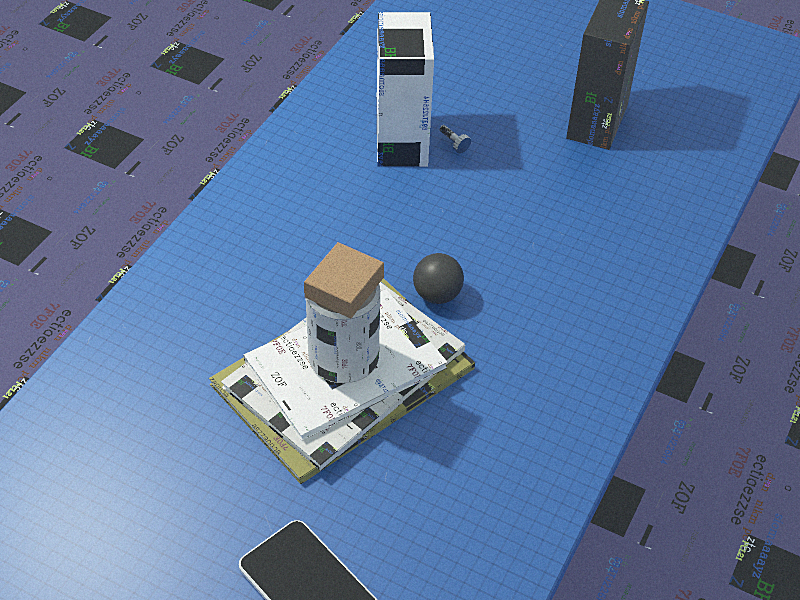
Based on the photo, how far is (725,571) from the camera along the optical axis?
2.126 meters

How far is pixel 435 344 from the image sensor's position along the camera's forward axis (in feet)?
4.485

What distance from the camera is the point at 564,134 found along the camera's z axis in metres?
1.628

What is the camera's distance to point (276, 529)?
1.239 metres

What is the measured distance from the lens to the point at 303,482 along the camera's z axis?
1.274m

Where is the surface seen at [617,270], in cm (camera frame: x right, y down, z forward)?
(25.1, -3.4, 147.5)

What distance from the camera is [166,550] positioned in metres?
1.220

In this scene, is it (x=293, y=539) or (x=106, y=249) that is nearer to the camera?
(x=293, y=539)

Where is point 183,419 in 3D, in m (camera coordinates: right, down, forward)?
(-0.224, 0.124, 1.321)

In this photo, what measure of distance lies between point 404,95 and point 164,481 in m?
0.533

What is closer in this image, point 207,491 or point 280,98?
point 207,491

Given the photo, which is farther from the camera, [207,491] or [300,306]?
[300,306]

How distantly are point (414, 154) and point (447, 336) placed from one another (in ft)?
0.956

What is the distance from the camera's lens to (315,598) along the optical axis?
118.2 cm

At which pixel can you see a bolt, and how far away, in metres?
(458,140), 1.583 metres

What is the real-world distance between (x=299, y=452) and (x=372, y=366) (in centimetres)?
11.6

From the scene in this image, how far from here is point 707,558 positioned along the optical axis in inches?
84.29

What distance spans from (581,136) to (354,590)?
2.271 ft
